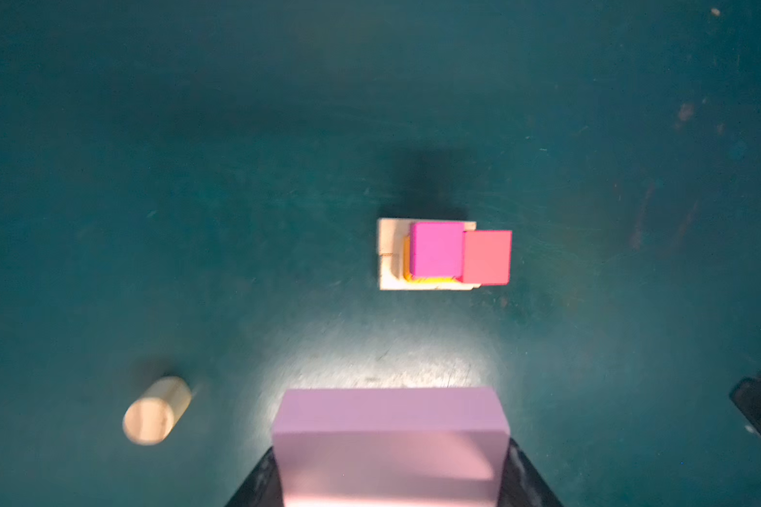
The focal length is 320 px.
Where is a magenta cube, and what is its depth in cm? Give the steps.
Location: (435, 239)
Opposite edges: (410, 249), (463, 250)
Size in pixels = √((463 - 410)² + (250 - 249)²) = 53 px
Actual size ≈ 3.1 cm
Distance = focal length × actual size / size in pixels = 320 × 3.1 / 53 = 18.7 cm
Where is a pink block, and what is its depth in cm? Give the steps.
Location: (406, 449)
Opposite edges: (274, 451), (506, 448)
Size in pixels = √((506 - 274)² + (451 - 448)²) = 232 px
Actual size ≈ 6.0 cm
Distance = focal length × actual size / size in pixels = 320 × 6.0 / 232 = 8.3 cm
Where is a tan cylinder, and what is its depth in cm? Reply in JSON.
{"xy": [150, 417], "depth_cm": 21.8}
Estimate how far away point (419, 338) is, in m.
0.271
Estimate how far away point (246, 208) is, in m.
0.233
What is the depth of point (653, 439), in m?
0.331
